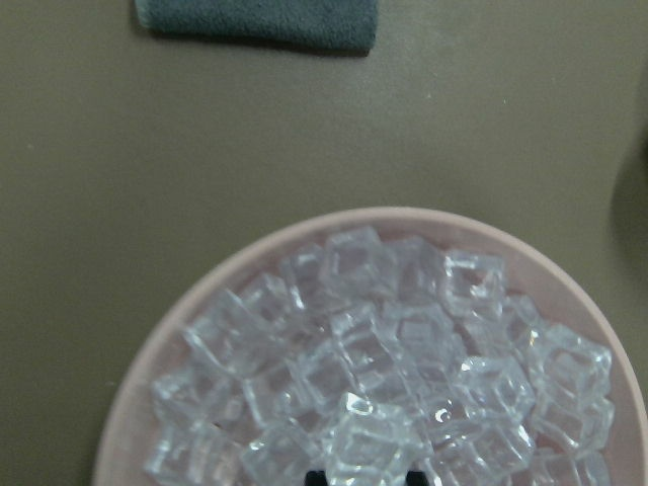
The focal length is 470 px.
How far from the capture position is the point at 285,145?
25.3 cm

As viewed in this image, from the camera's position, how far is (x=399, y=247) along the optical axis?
182 millimetres

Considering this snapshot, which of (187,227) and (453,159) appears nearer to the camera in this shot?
(187,227)

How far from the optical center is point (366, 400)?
207 mm

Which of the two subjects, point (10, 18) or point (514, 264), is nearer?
point (514, 264)

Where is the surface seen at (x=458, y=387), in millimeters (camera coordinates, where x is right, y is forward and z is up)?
(57, 201, -63)

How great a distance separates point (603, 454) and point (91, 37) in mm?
303

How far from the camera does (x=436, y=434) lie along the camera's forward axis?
208mm

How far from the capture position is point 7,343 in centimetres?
23.0

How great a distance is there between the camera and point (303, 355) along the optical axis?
0.203 metres

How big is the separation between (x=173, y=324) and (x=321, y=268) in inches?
2.28

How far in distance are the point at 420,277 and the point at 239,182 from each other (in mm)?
114

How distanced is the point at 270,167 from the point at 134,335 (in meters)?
0.112

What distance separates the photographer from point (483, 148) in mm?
272

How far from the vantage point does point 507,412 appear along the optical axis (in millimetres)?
195

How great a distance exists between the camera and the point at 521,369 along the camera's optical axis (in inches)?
7.62

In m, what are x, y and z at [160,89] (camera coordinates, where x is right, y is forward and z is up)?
(-0.085, 0.243, 0.079)

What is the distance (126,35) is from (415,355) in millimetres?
213

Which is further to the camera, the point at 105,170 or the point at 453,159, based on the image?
the point at 453,159

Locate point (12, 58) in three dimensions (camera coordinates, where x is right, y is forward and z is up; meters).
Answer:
(-0.155, 0.231, 0.091)

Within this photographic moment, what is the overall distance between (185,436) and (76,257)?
11.3 centimetres
